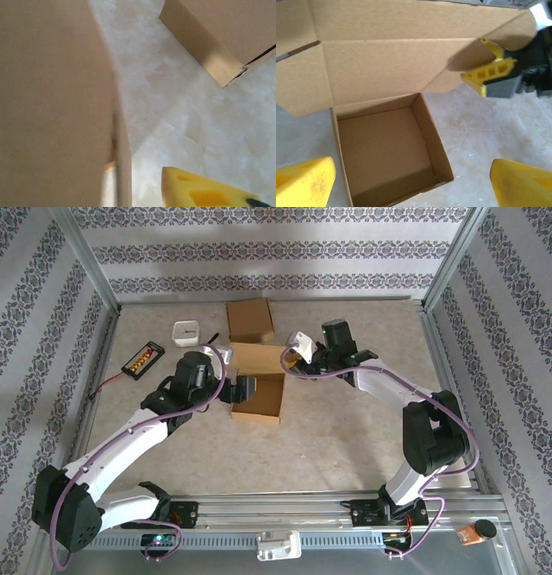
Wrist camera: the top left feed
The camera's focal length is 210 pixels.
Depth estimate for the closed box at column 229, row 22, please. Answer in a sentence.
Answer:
The camera is separated from the closed box at column 229, row 22 by 27.7 centimetres.
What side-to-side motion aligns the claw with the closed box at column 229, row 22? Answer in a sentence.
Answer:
The left/right displacement of the closed box at column 229, row 22 relative to the tool tip is 13.2 centimetres right.
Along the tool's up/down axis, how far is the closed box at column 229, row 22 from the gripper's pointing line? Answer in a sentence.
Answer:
For the arm to point straight at the closed box at column 229, row 22, its up/down shift in the gripper's own frame is 4.3 centimetres up.
